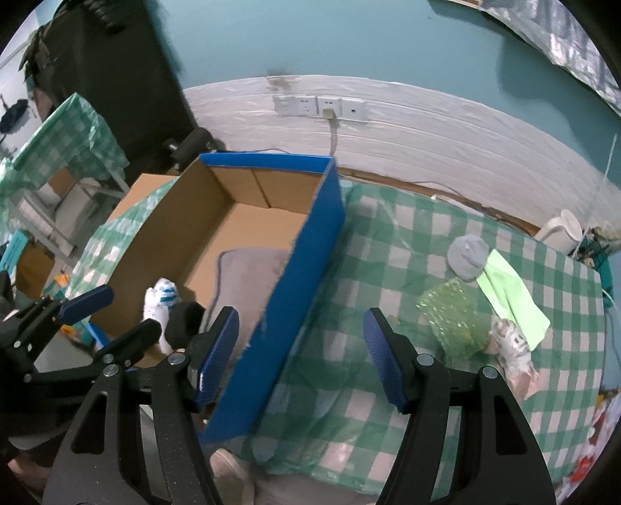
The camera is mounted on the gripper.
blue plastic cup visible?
No.
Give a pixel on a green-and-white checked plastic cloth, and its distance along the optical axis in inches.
(408,249), 12.2 inches
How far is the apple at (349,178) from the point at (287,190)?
Not in view.
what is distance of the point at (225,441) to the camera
8.1 inches.
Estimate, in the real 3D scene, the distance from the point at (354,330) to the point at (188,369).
8.9 inches.
